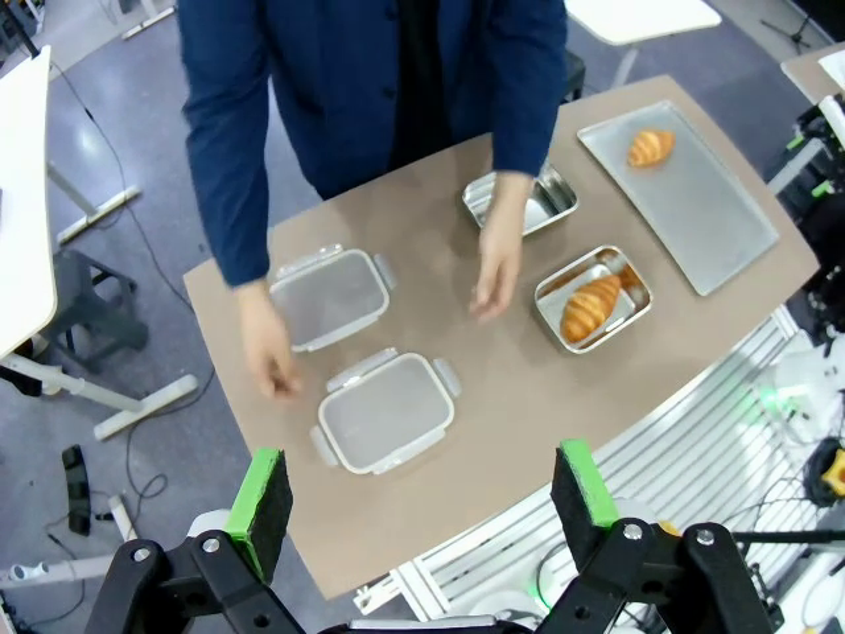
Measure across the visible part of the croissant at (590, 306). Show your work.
Actual size ≈ 6.6 cm
Edge pixels: (575, 291), (604, 320)
Size in the image = √((604 - 575)² + (320 - 291)²) = 41 px
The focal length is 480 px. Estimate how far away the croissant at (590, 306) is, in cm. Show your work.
Depth = focal length · actual size / size in the image = 480 · 6.6 / 41 = 77.3 cm
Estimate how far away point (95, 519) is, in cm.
145.9
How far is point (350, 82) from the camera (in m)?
0.636
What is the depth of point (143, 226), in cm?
184.7
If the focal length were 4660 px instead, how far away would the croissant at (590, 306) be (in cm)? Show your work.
Depth = focal length · actual size / size in the image = 4660 · 6.6 / 41 = 750.1 cm
